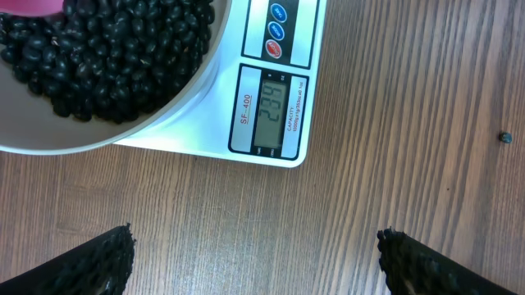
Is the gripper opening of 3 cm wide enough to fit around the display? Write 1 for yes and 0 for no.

1

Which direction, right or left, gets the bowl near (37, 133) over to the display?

right

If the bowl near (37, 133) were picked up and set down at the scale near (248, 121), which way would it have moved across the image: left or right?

right

